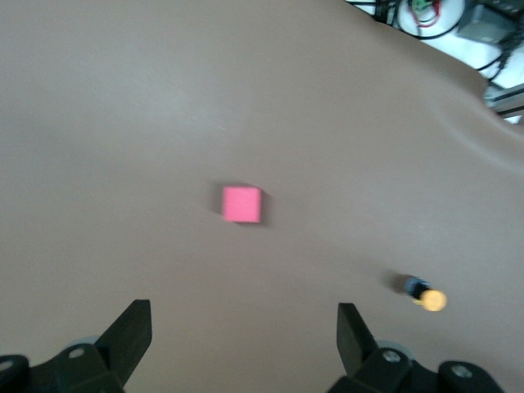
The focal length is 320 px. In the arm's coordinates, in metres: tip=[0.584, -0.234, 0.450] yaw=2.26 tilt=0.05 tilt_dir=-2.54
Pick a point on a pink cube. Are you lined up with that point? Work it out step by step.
Pink cube: pixel (241, 201)
Going straight down, the gripper lands at: (258, 222)
Gap right in the image ≈ -0.030 m
Gap up in the image ≈ 0.045 m
Image right, in the arm's axes = (cos(yaw), sin(yaw)) = (cos(2.26), sin(2.26)) = (-0.636, 0.772)
Image up, in the arm's axes = (-sin(yaw), cos(yaw)) = (-0.772, -0.636)
Move = gap right × image right + gap up × image up = -0.030 × (-0.636, 0.772) + 0.045 × (-0.772, -0.636) = (-0.016, -0.052) m
New position = tip + move = (0.584, -0.234) + (-0.016, -0.052) = (0.568, -0.286) m
Length of the move = √((-0.016)² + (-0.052)²) = 0.054 m
Lined up (within 0.02 m)? 0.054 ≥ 0.02, so no
